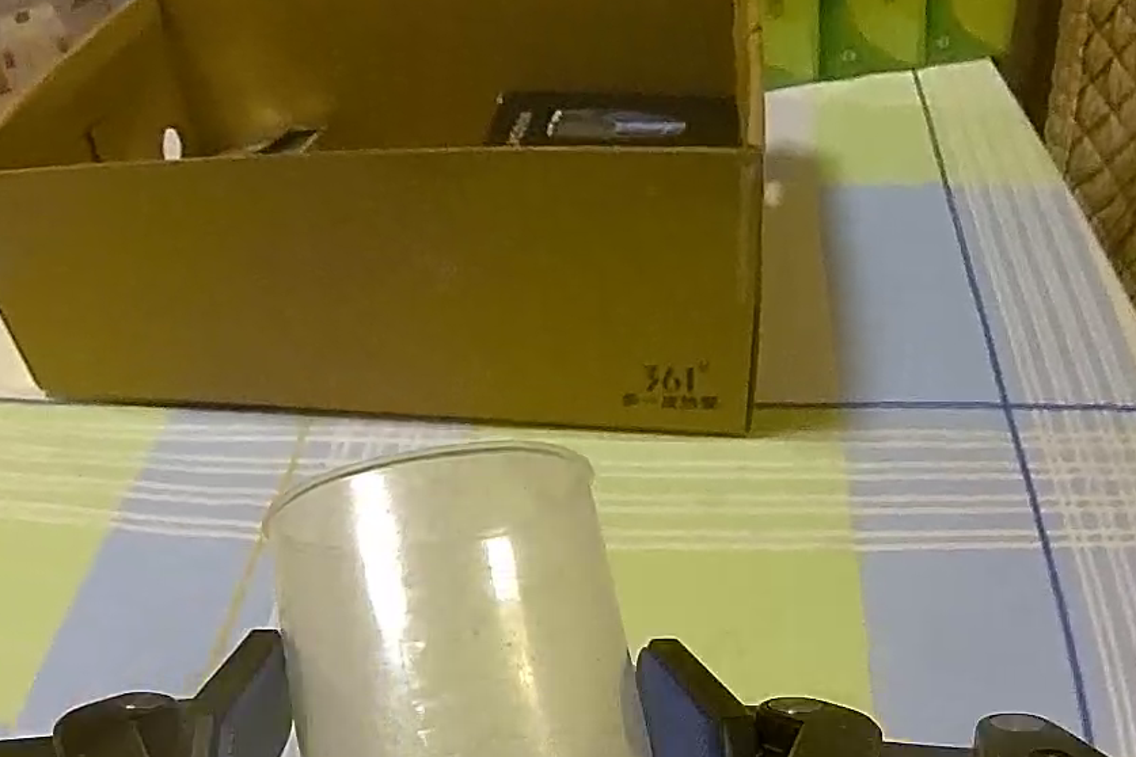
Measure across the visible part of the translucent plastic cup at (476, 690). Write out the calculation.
True size ≈ 4.5 cm
Endpoints: (296, 724), (628, 662)
Size in pixels = √((628 − 296)² + (724 − 662)²) = 338 px
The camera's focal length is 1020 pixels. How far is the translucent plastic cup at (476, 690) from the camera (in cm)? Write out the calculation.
Depth = focal length × true size / size in pixels = 1020 × 4.5 / 338 = 13.6 cm
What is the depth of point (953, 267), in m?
0.456
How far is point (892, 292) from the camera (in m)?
0.449
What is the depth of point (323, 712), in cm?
12.9
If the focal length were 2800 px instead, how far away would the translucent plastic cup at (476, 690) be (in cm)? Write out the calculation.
Depth = focal length × true size / size in pixels = 2800 × 4.5 / 338 = 37.3 cm
